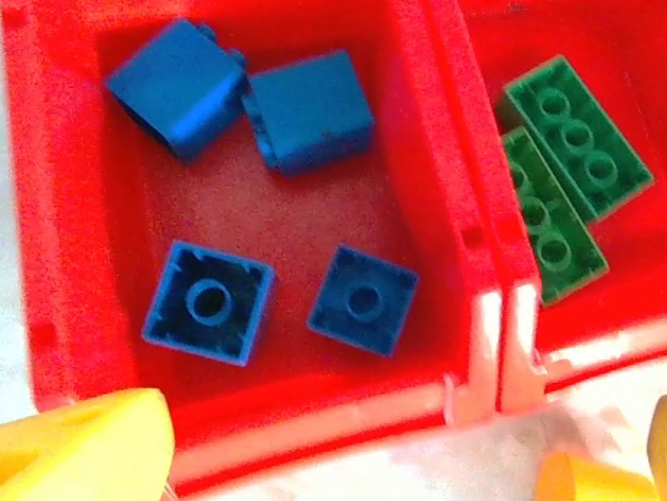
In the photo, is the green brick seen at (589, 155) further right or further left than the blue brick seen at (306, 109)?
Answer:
right
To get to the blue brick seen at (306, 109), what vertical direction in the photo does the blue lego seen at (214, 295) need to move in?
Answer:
up
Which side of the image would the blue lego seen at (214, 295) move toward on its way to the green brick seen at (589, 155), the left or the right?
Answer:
right
